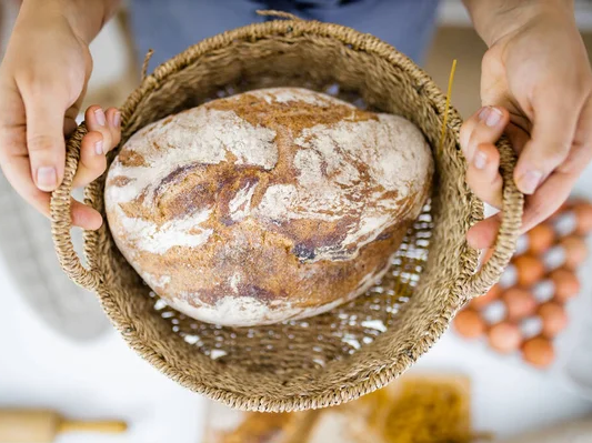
The maximum extent of the round sourdough loaf at pixel (267, 203) is roughly 23.0 cm.
The round sourdough loaf at pixel (267, 203) has a depth from the camera of 48.4 cm.
From one end to the other, the basket handle at pixel (66, 217) is roughly 9.5 cm.
